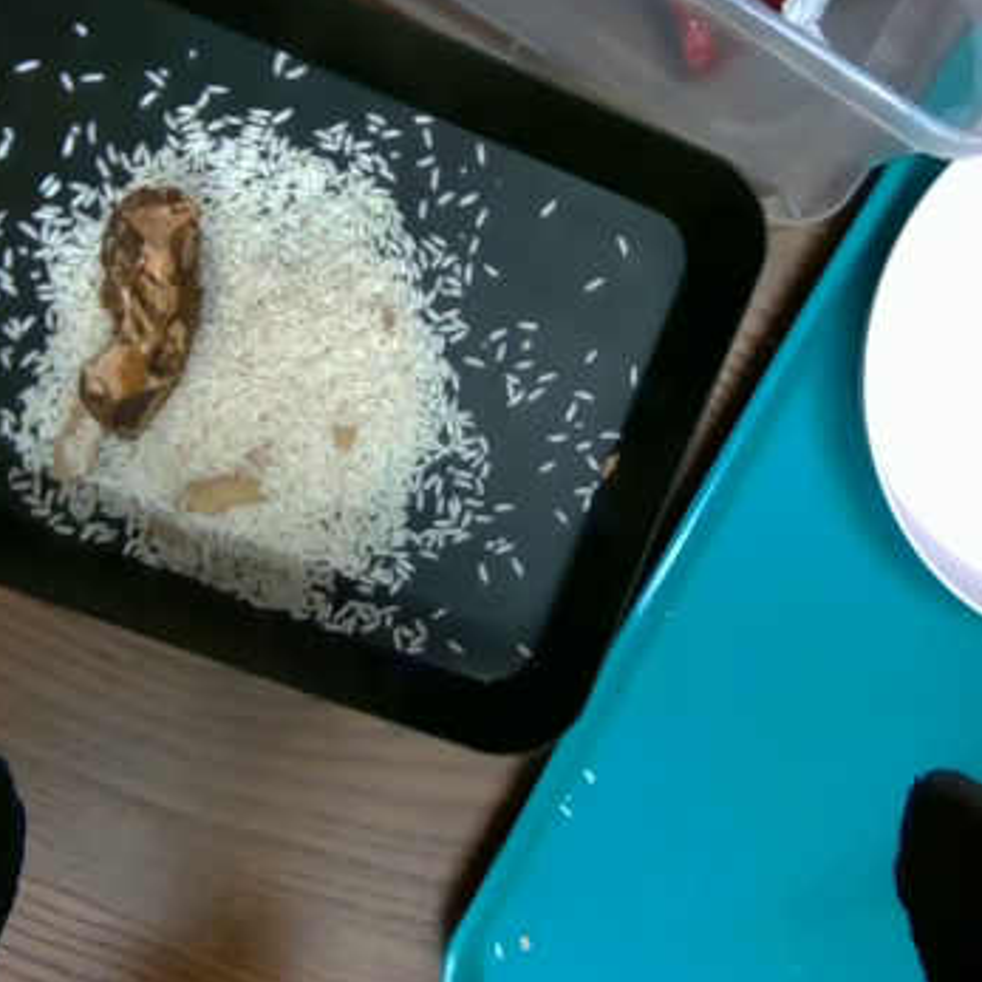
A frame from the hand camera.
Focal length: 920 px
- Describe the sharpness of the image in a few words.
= Slightly soft and blurry
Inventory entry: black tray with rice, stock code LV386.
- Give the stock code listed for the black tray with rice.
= The stock code listed is LV386.
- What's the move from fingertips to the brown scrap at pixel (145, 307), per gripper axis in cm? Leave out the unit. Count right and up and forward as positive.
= -9.1, 0.1, 18.8
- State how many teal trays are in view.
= There is one teal tray in view.
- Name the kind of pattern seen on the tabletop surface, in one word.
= Woodgrain
